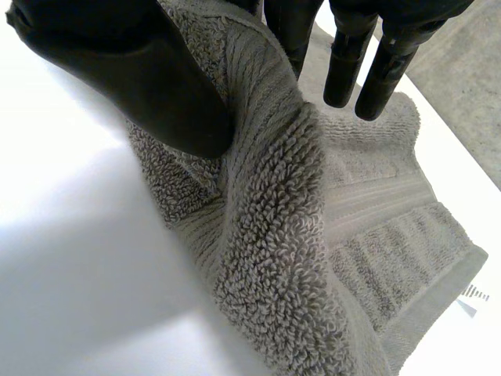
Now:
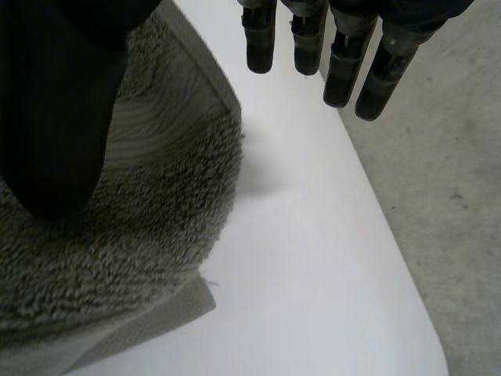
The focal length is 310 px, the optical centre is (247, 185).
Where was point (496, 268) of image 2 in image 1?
out of view
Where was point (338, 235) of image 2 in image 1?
out of view
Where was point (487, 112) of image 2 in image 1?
out of view
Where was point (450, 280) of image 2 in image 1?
out of view
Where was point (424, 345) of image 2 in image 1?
out of view
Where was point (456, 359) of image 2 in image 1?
out of view
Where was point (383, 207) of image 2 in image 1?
out of view
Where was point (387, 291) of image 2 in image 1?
out of view
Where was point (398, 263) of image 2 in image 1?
out of view
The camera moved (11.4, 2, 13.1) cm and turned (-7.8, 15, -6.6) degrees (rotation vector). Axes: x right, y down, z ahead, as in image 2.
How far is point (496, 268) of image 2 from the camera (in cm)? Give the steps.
Match in image 1: out of view, so can't triangulate
Estimated depth: about 43.7 cm
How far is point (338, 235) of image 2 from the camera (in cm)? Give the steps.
Match in image 1: out of view, so can't triangulate
Estimated depth: about 32.0 cm
